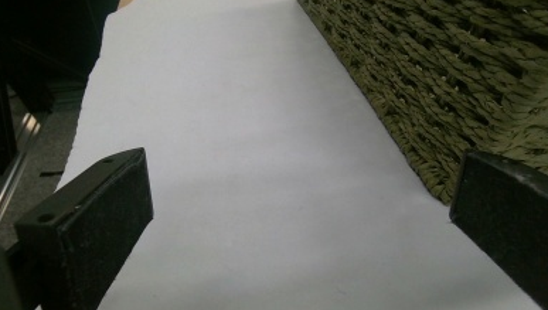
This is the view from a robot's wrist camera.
Tell me if the point at (472, 12) is farther away than the point at (91, 36).
Options: No | Yes

No

If I'm looking through this camera, how far away is the point at (288, 254)?
Options: 13.1 centimetres | 20.3 centimetres

13.1 centimetres

Tell me how far it is between the point at (531, 138) and the point at (288, 254).
Options: 10.5 centimetres | 15.6 centimetres

10.5 centimetres

So how far away from us is the point at (302, 289) in this picture?
Options: 25.2 centimetres | 12.1 centimetres

12.1 centimetres

please estimate depth for the point at (255, 221)
Options: 20.6 centimetres | 9.8 centimetres | 6.8 centimetres | 14.2 centimetres

14.2 centimetres

